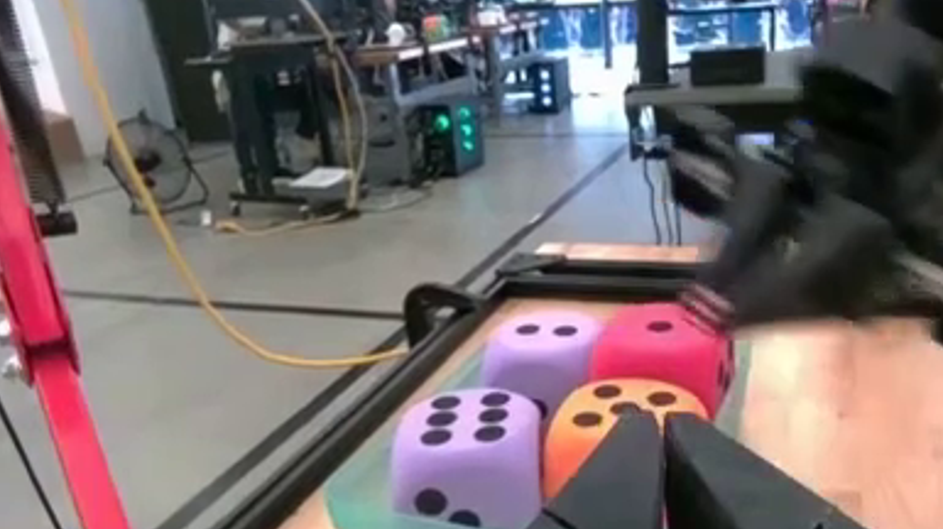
Operator: Drawing a vertical divider line midway between the dice @ (466, 442) and the red die @ (657, 344), which side of it is the dice @ (466, 442) on, left or right?
(a) right (b) left
Robot: (b) left
Operator: If the red die @ (657, 344) were pulled directly toward the dice @ (466, 442), would it move to the left or right in the image?
(a) left (b) right
Robot: (a) left
Operator: In a y-up frame laid over the photo, is the y component of the offset vector from the red die @ (657, 344) toward the dice @ (466, 442) negative or positive?
(a) negative (b) positive
Robot: (a) negative
Operator: If the photo is cropped starting at the upper edge, would the red die @ (657, 344) be removed before the dice @ (466, 442)?
(a) yes (b) no
Robot: (a) yes
